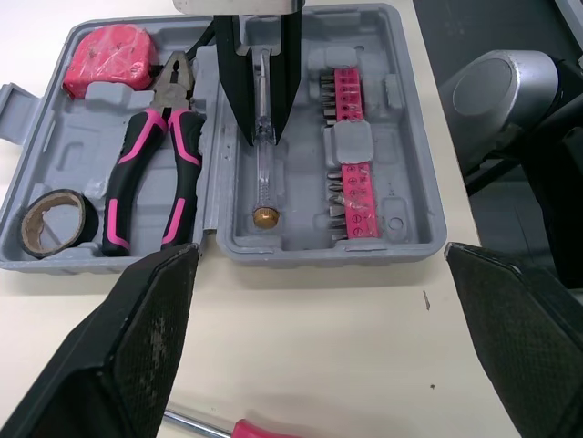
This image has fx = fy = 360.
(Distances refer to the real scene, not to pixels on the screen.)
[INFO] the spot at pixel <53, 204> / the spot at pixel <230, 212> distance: 11.1 cm
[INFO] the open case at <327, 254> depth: 17.9 cm
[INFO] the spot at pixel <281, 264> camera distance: 18.7 cm
